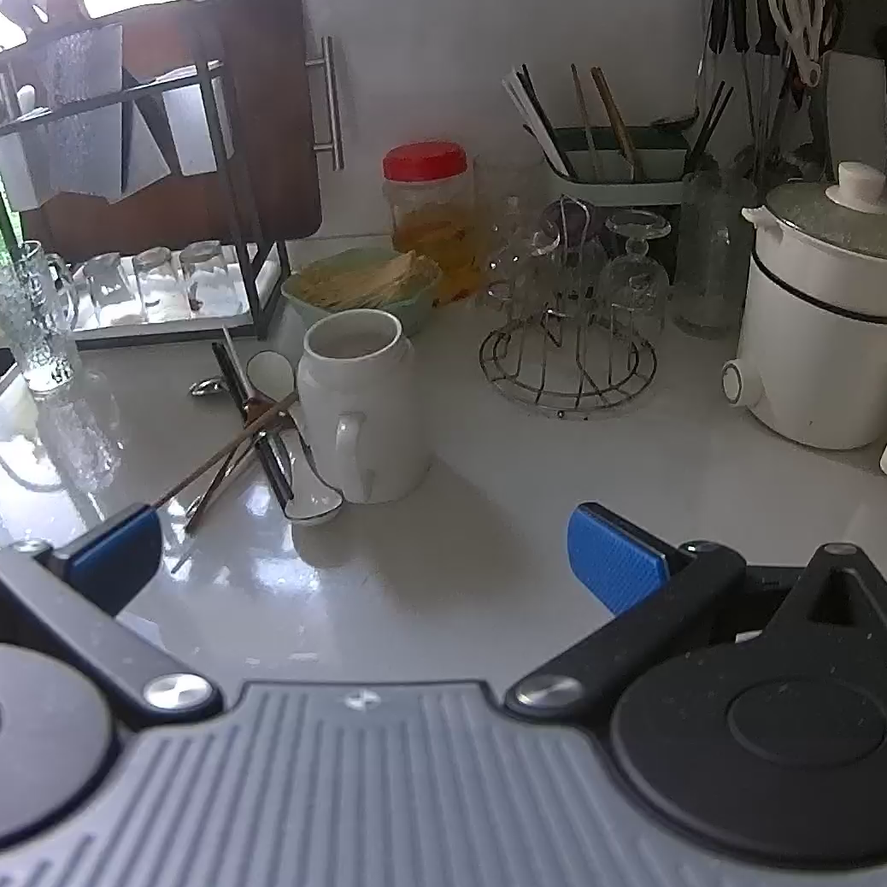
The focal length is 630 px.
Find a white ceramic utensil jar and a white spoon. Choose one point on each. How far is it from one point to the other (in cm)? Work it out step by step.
White ceramic utensil jar: at (357, 390), depth ≈ 42.1 cm
White spoon: at (314, 502), depth ≈ 46.7 cm
Difference in the image plane ≈ 9.3 cm
Depth difference = 46.7 - 42.1 = 4.6 cm
Distance = sqrt(difference in the image plane^2 + depth difference^2) = sqrt(9.3^2 + 4.6^2) = 10.4 cm
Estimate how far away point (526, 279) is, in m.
0.571
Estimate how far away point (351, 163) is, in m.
0.758
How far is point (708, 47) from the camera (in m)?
0.575
